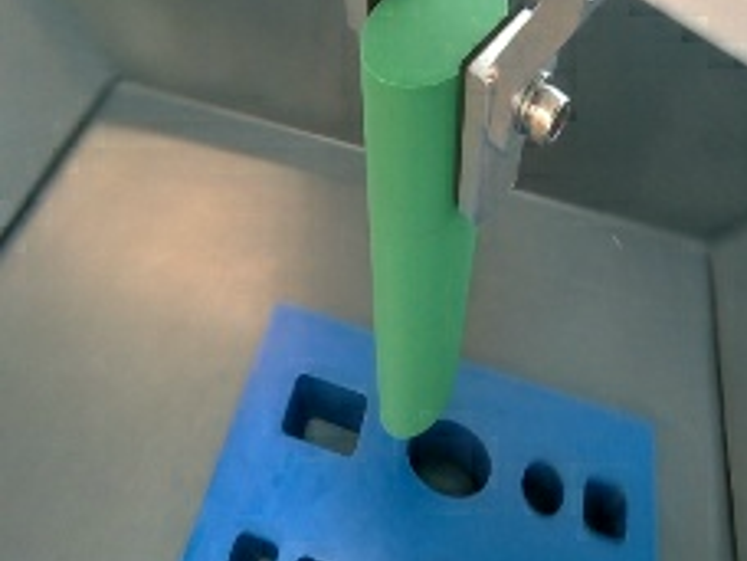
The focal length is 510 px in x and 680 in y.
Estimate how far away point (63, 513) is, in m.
0.307
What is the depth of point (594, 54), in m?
0.361
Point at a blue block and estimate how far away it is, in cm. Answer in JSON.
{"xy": [552, 556], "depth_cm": 25.8}
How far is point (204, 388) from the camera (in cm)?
34.5
